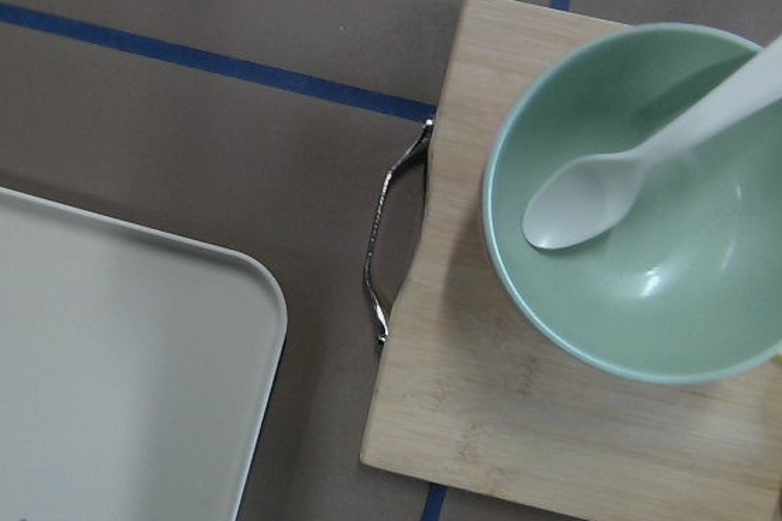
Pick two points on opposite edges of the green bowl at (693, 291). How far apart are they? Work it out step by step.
Physical span: about 13.2 cm
Edges: (647, 26), (647, 380)
Span in pixels = 380 - 26 = 354 px
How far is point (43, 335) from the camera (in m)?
0.339
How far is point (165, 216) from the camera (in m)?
0.337
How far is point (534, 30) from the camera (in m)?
0.315
